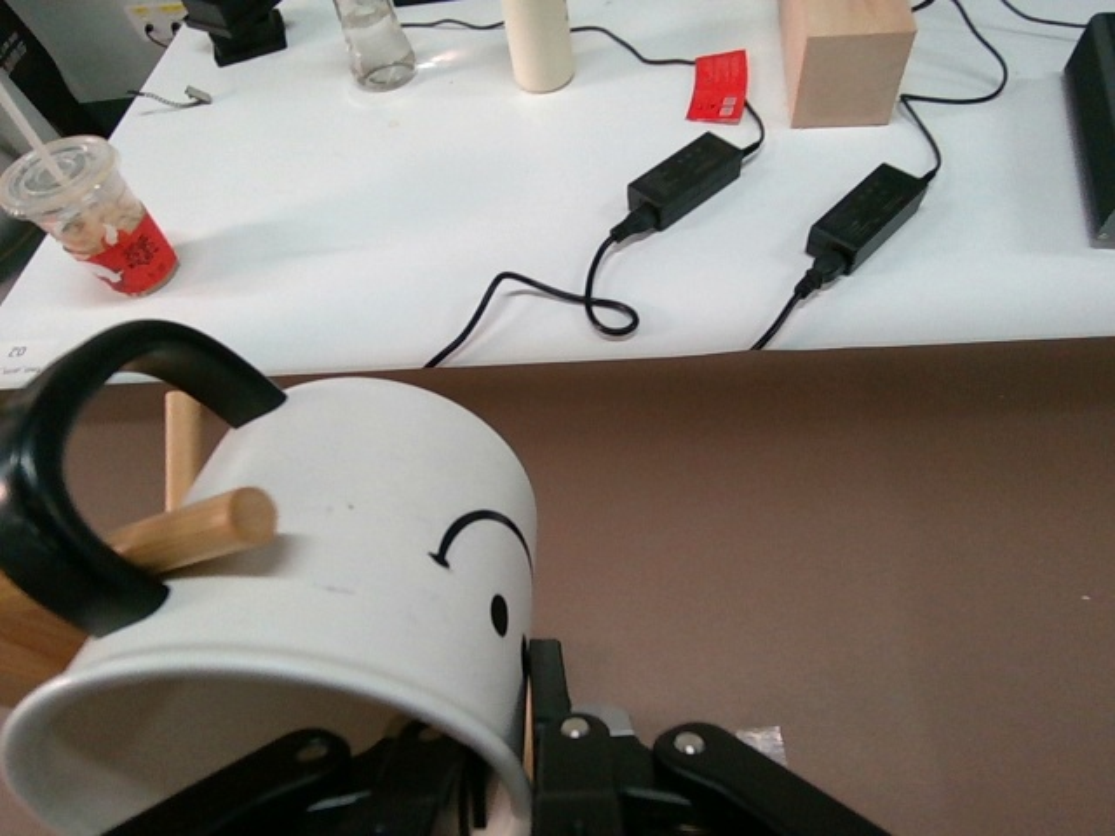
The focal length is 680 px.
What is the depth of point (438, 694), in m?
0.112
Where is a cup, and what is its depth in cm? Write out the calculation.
Location: (380, 56)
Endpoints: (349, 48), (404, 34)
Apparent size = sqrt((404 - 349)^2 + (48 - 34)^2) = 57 px
Real size: about 6.6 cm
Distance = focal length * real size / apparent size = 680 * 6.6 / 57 = 78.7 cm
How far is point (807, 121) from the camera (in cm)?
66.2
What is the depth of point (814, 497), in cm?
45.2
